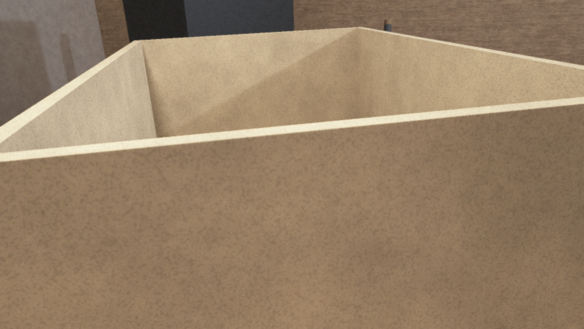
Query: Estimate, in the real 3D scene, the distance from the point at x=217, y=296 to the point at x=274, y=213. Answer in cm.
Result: 5.5 cm
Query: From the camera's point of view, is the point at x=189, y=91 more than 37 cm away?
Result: Yep
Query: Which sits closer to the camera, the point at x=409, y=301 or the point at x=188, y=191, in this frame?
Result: The point at x=188, y=191
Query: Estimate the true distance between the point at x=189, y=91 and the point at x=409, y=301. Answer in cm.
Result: 60.4 cm
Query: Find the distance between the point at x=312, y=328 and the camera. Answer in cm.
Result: 25.0 cm
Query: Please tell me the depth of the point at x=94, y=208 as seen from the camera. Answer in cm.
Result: 20.0 cm
